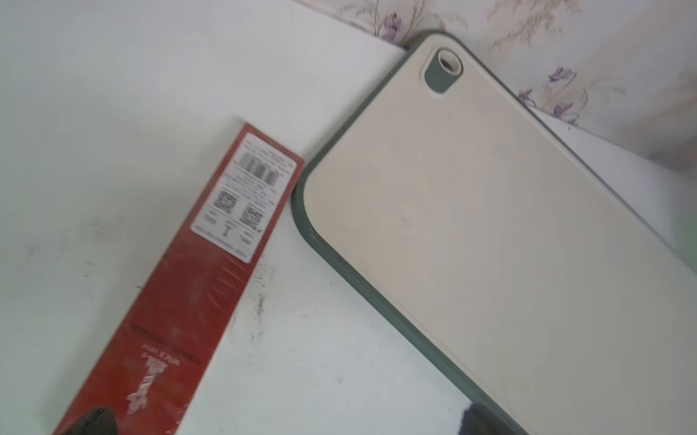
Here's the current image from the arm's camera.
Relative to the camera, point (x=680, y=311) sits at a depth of 0.399 m.
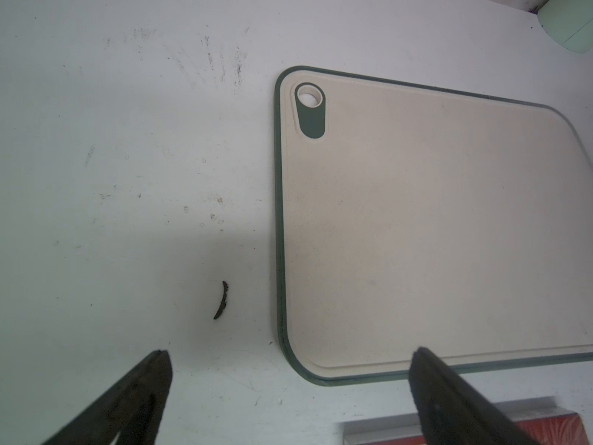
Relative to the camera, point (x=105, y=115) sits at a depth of 0.211 m.
